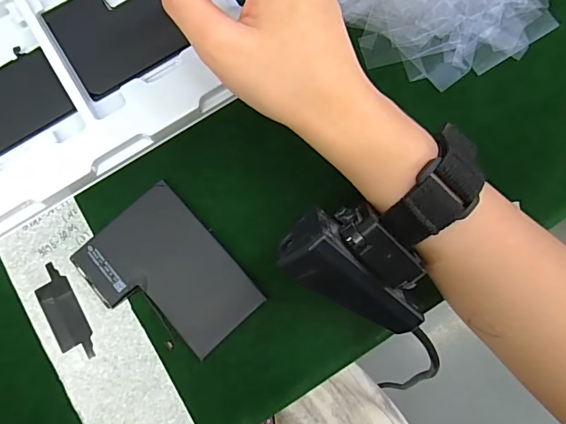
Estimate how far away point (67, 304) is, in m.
0.24
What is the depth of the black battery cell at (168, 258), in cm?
23.6
